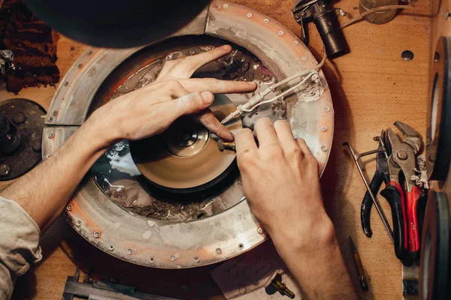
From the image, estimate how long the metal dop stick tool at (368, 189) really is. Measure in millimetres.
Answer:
145 millimetres
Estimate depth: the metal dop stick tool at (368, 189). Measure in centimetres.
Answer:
82.3 centimetres
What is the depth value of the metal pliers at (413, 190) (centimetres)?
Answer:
79.8 centimetres
